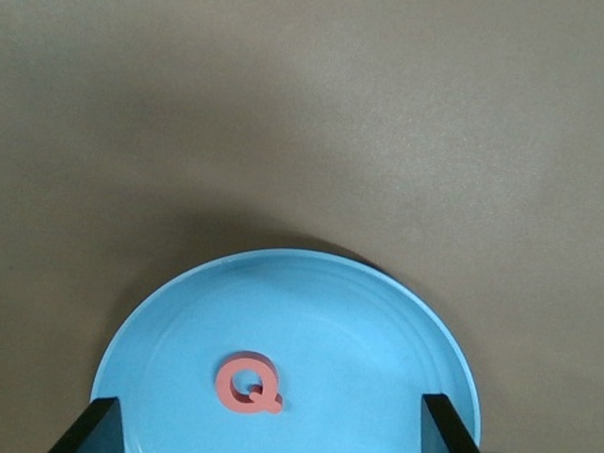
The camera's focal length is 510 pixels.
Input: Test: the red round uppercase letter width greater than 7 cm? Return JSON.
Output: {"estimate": false}
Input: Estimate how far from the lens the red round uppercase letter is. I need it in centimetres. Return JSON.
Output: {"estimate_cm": 26.6}
